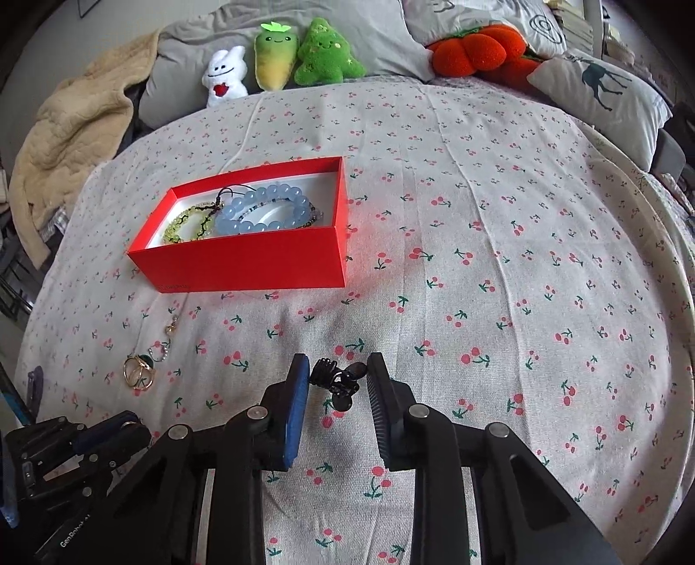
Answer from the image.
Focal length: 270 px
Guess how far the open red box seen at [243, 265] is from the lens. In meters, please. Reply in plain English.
The camera is separated from the open red box seen at [243, 265] by 0.177 meters.
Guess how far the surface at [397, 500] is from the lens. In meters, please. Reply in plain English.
The camera is separated from the surface at [397, 500] by 0.100 meters.
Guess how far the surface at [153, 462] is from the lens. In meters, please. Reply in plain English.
The camera is separated from the surface at [153, 462] by 0.049 meters.
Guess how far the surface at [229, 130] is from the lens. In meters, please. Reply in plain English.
The camera is separated from the surface at [229, 130] by 0.369 meters.
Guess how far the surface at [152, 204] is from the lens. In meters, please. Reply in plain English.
The camera is separated from the surface at [152, 204] by 0.300 meters.
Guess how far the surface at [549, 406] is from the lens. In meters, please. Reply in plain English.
The camera is separated from the surface at [549, 406] by 0.116 meters.
